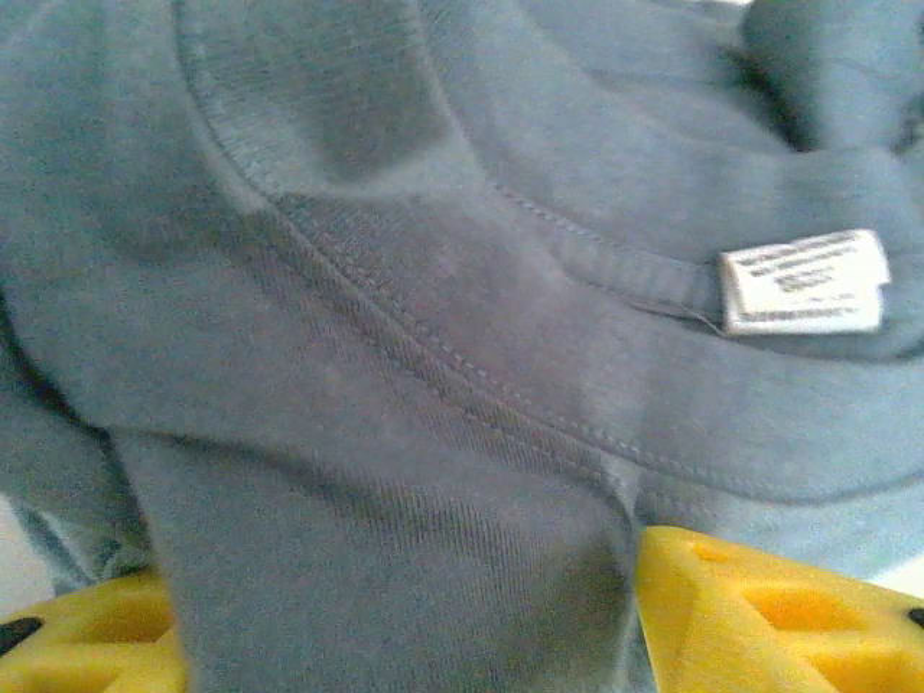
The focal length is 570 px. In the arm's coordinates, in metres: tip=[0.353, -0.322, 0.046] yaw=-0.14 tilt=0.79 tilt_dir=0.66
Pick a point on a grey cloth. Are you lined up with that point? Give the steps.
Grey cloth: pixel (361, 285)
Where the gripper would land, going straight down: (472, 557)
Error right in the image ≈ -0.023 m
Error up in the image ≈ 0.042 m
Image right, in the arm's axes = (cos(yaw), sin(yaw)) = (cos(-0.14), sin(-0.14)) = (0.990, -0.140)
Image up, in the arm's axes = (-sin(yaw), cos(yaw)) = (0.140, 0.990)
Move = error right × image right + error up × image up = -0.023 × (0.990, -0.140) + 0.042 × (0.140, 0.990) = (-0.017, 0.045) m
Goal = tip + move = (0.353, -0.322) + (-0.017, 0.045) = (0.336, -0.277) m
Length of the move = √((-0.017)² + 0.045²) = 0.048 m
Lined up (within 0.02 m)? 0.048 ≥ 0.02, so no
